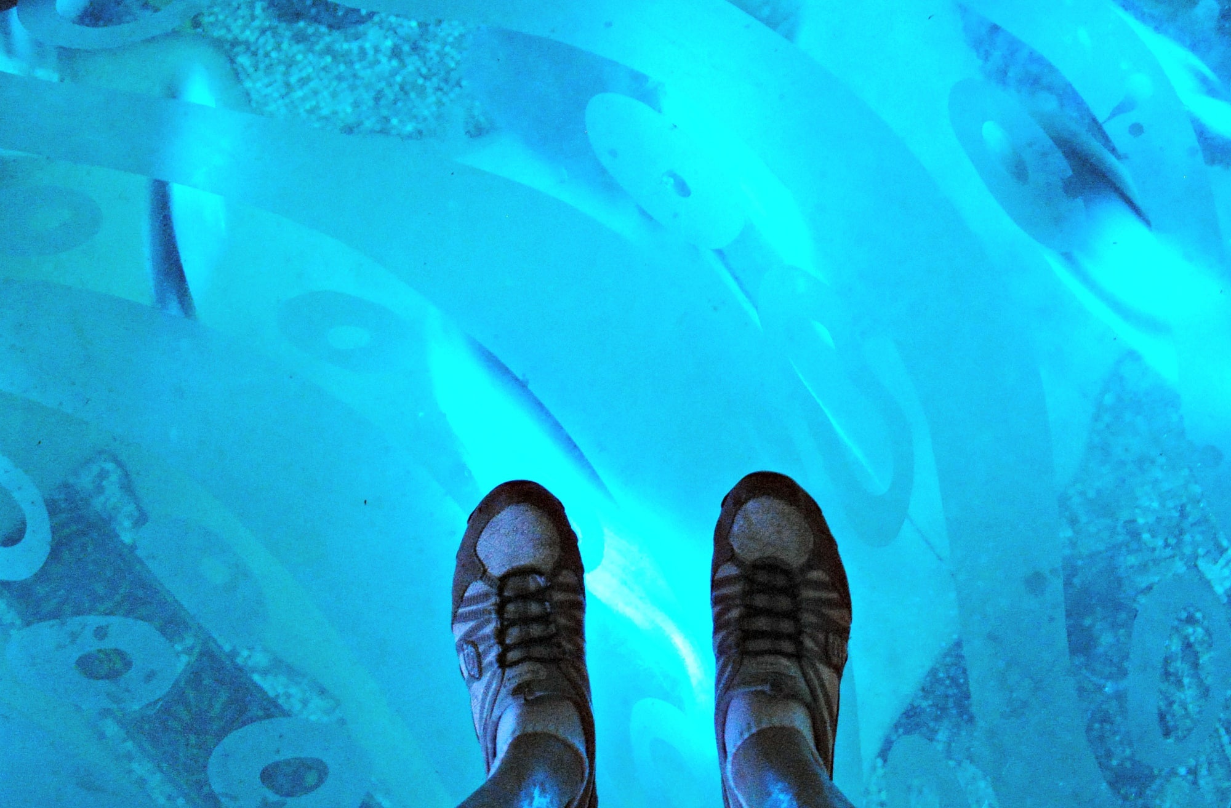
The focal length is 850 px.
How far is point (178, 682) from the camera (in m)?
0.73
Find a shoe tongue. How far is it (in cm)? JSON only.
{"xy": [772, 677], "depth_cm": 64.9}
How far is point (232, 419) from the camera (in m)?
0.72
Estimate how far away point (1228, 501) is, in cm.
71.1
